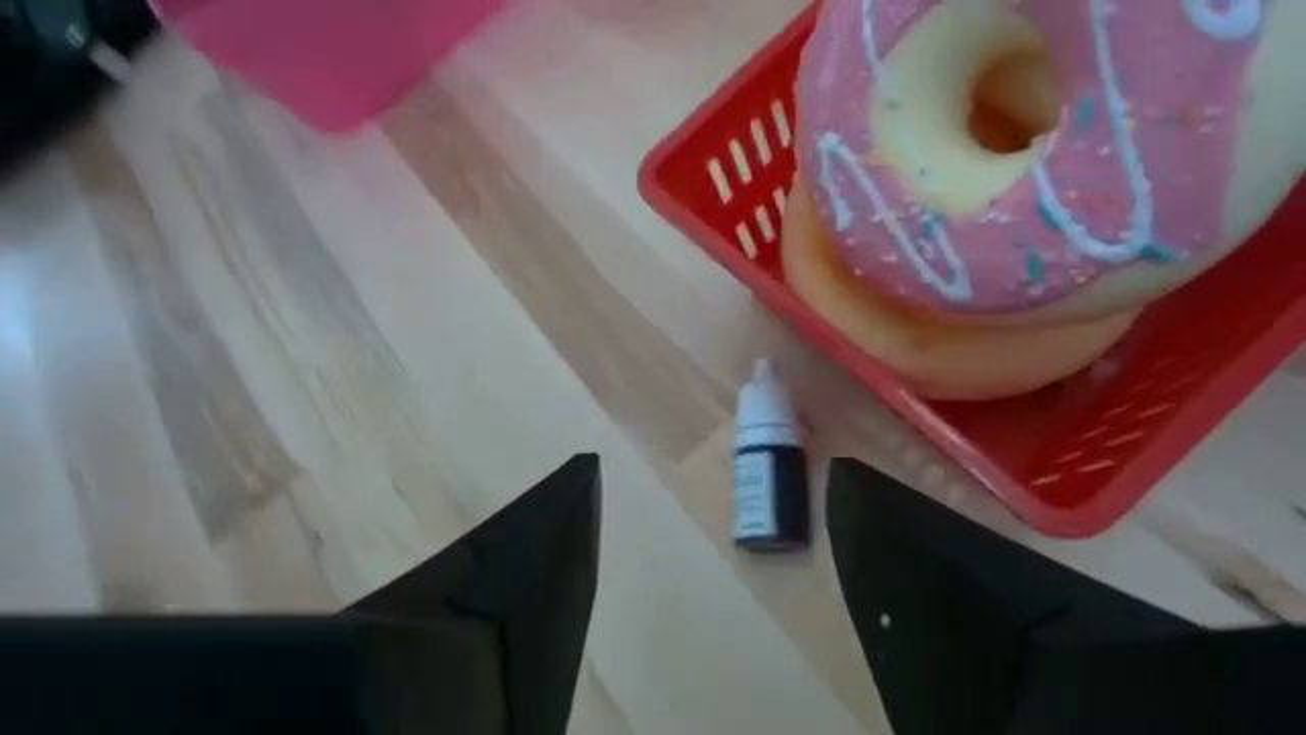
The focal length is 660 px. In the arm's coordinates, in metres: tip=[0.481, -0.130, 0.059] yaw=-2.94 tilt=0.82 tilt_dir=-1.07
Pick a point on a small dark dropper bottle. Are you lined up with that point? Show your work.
Small dark dropper bottle: at (770, 484)
Where the gripper would land if lowered vertically: (766, 538)
Gap right in the picture ≈ 0.003 m
Gap up in the picture ≈ 0.013 m
Picture right, in the arm's axes = (cos(yaw), sin(yaw)) = (cos(-2.94), sin(-2.94)) = (-0.980, -0.200)
Picture up, in the arm's axes = (-sin(yaw), cos(yaw)) = (0.200, -0.980)
Move = gap right × picture right + gap up × picture up = 0.003 × (-0.980, -0.200) + 0.013 × (0.200, -0.980) = (0.000, -0.013) m
Goal = tip + move = (0.481, -0.130) + (0.000, -0.013) = (0.481, -0.143) m
Length of the move = √(0.000² + (-0.013)²) = 0.013 m
Lined up (within 0.02 m)? 0.013 < 0.02, so yes
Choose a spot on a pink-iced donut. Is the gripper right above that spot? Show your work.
Pink-iced donut: at (1013, 174)
Where the gripper would land if lowered vertically: (766, 538)
Gap right in the picture ≈ 0.054 m
Gap up in the picture ≈ 0.049 m
Picture right, in the arm's axes = (cos(yaw), sin(yaw)) = (cos(-2.94), sin(-2.94)) = (-0.980, -0.200)
Picture up, in the arm's axes = (-sin(yaw), cos(yaw)) = (0.200, -0.980)
Move = gap right × picture right + gap up × picture up = 0.054 × (-0.980, -0.200) + 0.049 × (0.200, -0.980) = (-0.043, -0.059) m
Goal = tip + move = (0.481, -0.130) + (-0.043, -0.059) = (0.438, -0.189) m
Length of the move = √((-0.043)² + (-0.059)²) = 0.073 m
Lined up (within 0.02 m)? 0.073 ≥ 0.02, so no
